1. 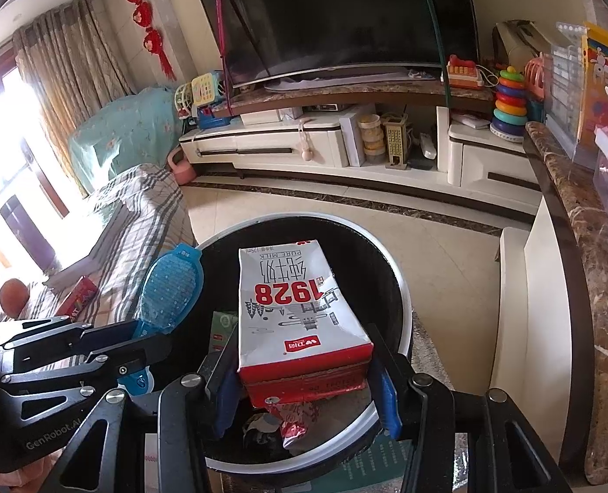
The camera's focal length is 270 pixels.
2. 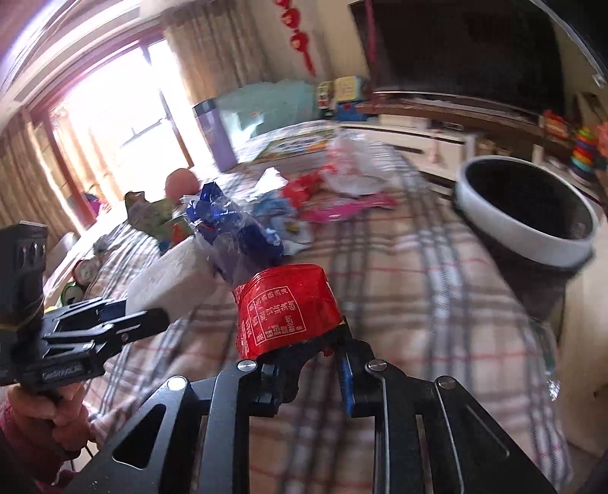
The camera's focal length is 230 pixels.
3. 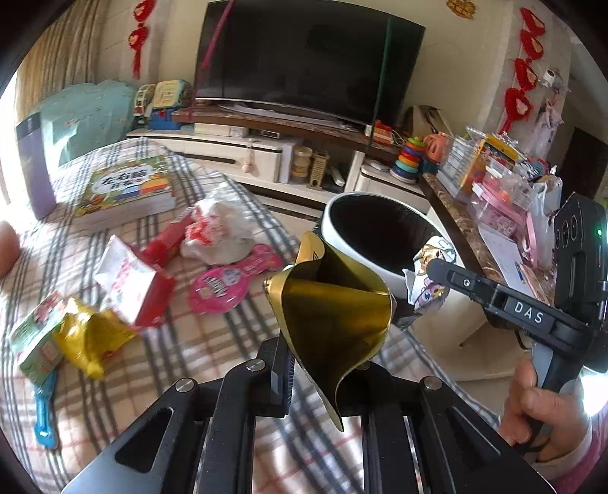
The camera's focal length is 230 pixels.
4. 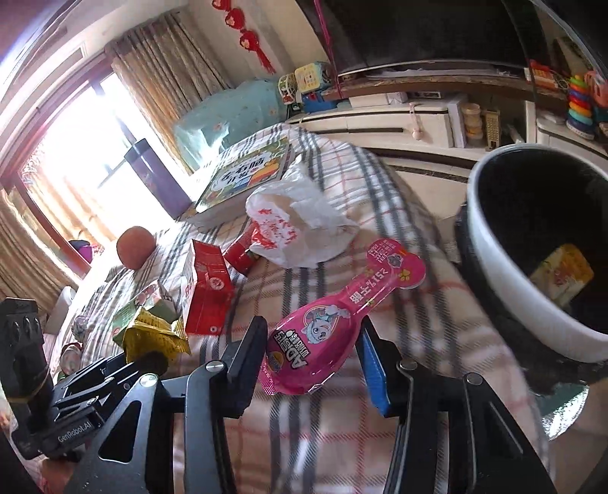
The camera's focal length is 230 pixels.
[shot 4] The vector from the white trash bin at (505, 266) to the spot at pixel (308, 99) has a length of 63 in.
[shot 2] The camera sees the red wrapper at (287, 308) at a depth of 4 in.
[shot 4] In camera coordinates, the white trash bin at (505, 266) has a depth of 4 in.
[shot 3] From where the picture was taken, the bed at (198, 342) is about 7 in away.
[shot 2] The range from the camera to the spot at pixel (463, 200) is 8 in.
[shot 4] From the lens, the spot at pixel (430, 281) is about 5 in away.
